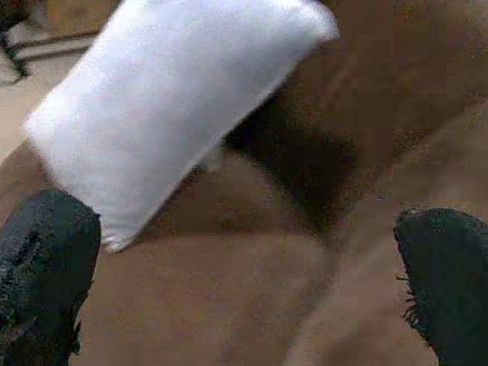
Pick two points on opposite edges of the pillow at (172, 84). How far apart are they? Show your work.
Physical span ≈ 21.9 cm
Endpoints: (109, 22), (223, 135)
Span in the image = √((223 - 109)² + (135 - 22)²) = 161 px
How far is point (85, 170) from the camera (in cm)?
59.4
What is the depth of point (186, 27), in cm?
54.1
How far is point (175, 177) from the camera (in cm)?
60.5
